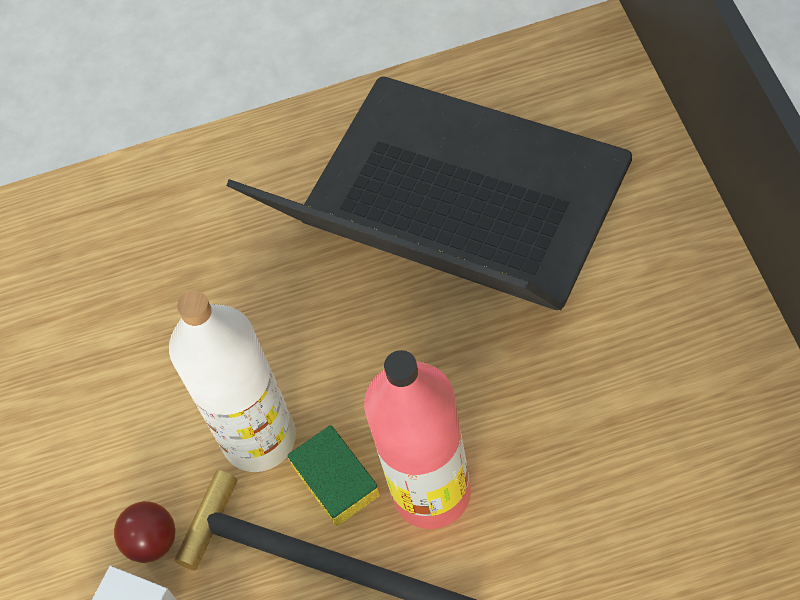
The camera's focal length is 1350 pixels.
How much distance separates the camera from the spot at pixel x=726, y=366 (m)?
1.54 meters
Which is nearest the camera out of the bottle near x=231, y=383 and the laptop near x=465, y=191?
The bottle
Is the spot at pixel x=481, y=411 in excess of 2 meters from the lens? Write 1 for yes and 0 for no.
0
How far is the ball near x=144, y=532 from where the picture was taken (m)?
1.45 meters
